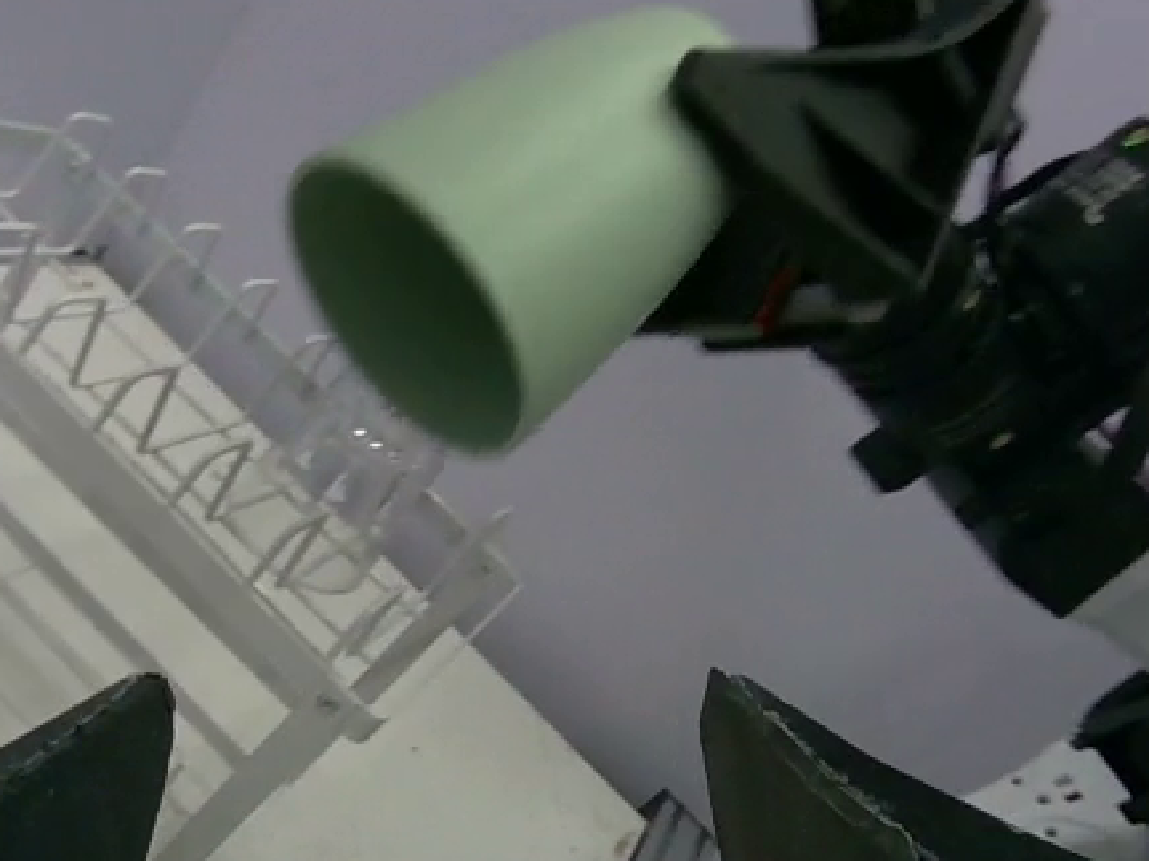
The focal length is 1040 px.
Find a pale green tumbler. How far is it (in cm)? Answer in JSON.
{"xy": [498, 235], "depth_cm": 21.3}
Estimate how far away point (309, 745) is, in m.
0.34
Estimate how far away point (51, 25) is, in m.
0.75
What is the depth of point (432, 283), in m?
0.27
